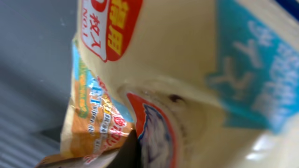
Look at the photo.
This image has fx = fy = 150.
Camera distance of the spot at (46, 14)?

Roughly 10.7 cm from the viewpoint.

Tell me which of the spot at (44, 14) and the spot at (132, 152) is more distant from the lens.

That would be the spot at (44, 14).

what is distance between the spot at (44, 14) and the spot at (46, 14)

About 0.2 cm.

